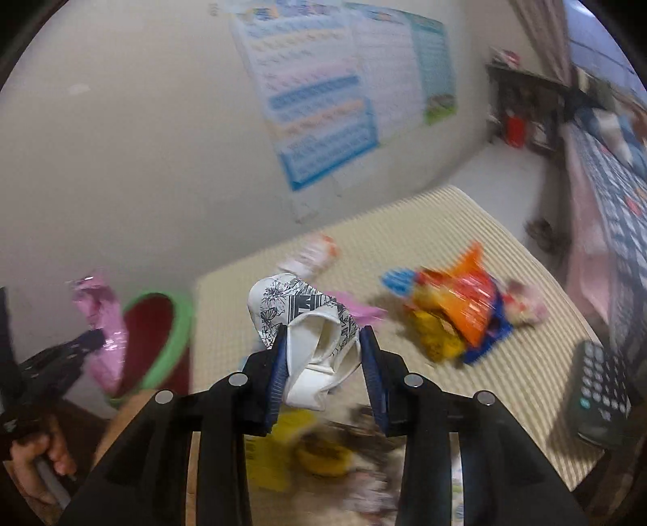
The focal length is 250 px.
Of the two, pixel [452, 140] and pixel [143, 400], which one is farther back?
Pixel [452, 140]
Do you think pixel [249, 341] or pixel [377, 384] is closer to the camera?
Pixel [377, 384]
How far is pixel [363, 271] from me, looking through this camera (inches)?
About 14.0 in
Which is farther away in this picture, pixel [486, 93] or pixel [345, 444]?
Pixel [486, 93]
